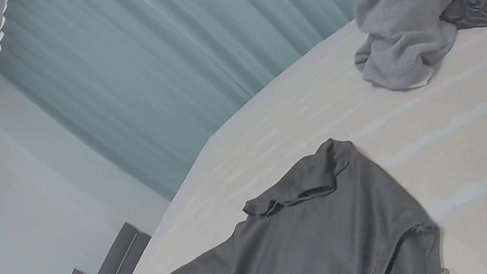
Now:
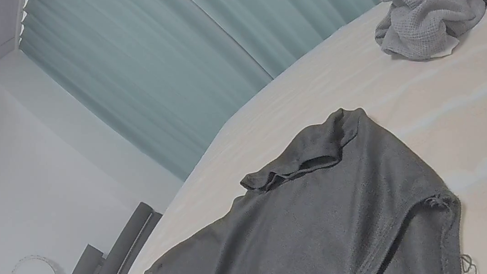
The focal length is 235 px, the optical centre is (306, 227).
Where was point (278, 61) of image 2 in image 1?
[255, 78]
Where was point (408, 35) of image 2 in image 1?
[388, 69]
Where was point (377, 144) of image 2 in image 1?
[368, 177]
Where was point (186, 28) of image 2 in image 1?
[165, 47]
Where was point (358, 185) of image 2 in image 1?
[355, 213]
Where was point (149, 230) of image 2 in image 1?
[139, 252]
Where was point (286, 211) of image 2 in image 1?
[291, 236]
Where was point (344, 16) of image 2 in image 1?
[319, 30]
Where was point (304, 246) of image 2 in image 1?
[312, 267]
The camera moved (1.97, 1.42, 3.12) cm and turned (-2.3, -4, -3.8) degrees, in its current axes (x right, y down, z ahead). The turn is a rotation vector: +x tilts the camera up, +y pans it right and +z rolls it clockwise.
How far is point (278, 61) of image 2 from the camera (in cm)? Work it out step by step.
In image 1: (255, 78)
Lens distortion: too large to triangulate
Estimated depth ≈ 131.9 cm
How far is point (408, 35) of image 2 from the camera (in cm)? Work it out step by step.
In image 1: (388, 69)
Lens distortion: too large to triangulate
Estimated depth ≈ 20.2 cm
